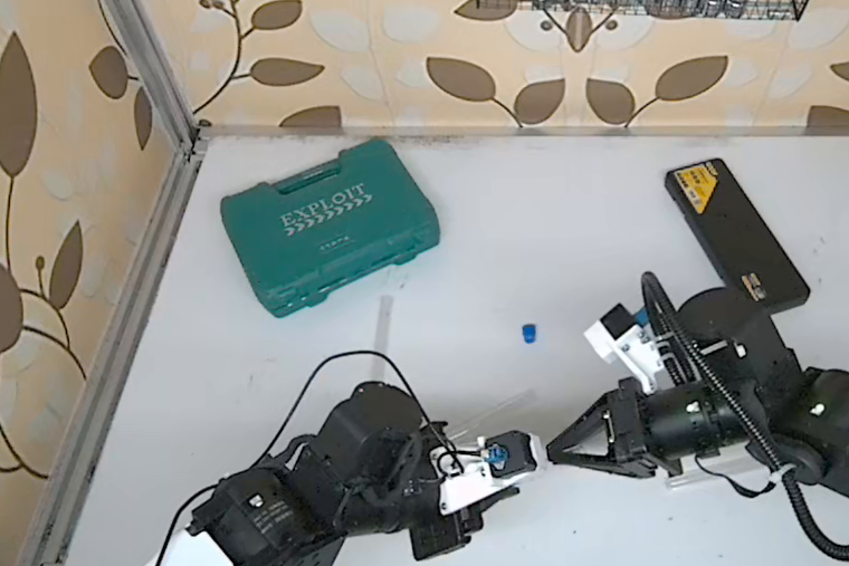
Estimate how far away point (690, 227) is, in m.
1.114
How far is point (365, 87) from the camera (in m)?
1.201
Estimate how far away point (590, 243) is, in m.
1.098
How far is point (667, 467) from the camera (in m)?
0.686
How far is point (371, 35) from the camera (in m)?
1.133
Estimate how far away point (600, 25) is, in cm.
112.3
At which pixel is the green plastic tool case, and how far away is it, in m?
(302, 236), 1.048 m
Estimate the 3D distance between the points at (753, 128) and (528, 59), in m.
0.372
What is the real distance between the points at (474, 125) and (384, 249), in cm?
29.5
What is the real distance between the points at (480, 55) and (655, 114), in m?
0.283
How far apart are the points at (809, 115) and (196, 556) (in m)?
1.034
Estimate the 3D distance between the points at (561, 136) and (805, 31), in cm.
37.7
